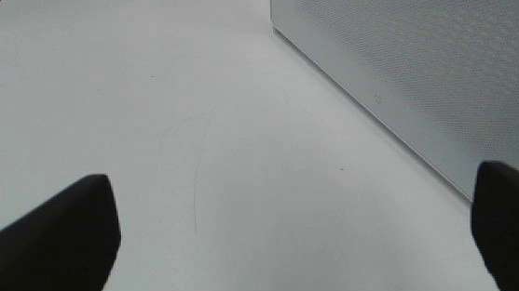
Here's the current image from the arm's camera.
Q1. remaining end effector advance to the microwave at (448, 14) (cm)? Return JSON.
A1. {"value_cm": 22.3}

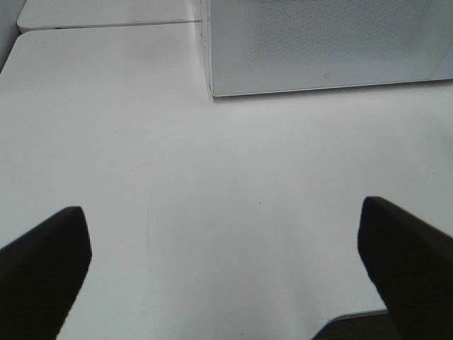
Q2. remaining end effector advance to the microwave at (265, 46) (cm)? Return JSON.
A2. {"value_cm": 40.7}

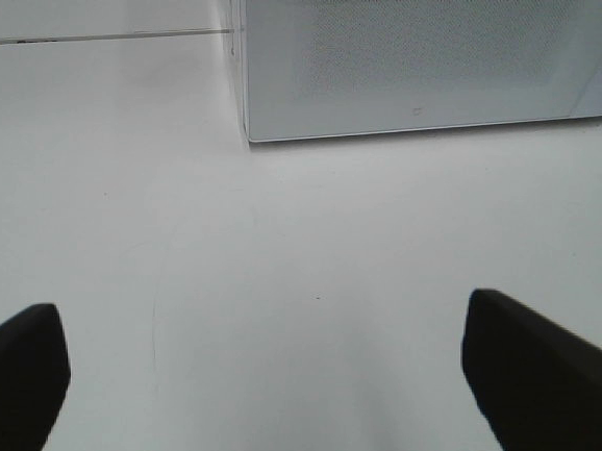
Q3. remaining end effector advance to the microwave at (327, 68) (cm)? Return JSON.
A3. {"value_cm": 40.8}

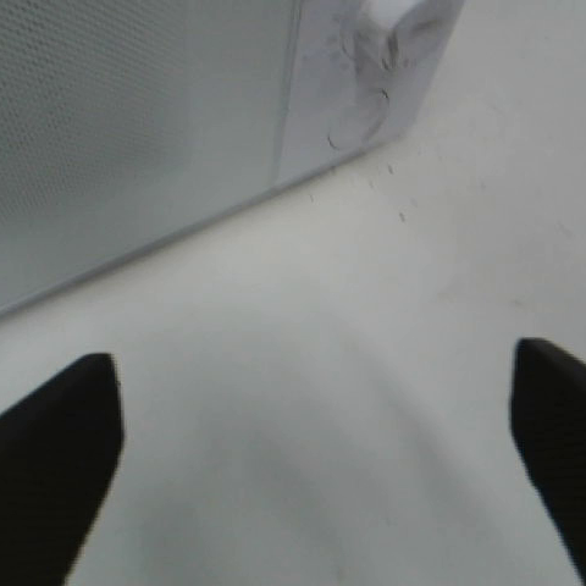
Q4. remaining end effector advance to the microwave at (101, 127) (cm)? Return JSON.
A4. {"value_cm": 11.2}

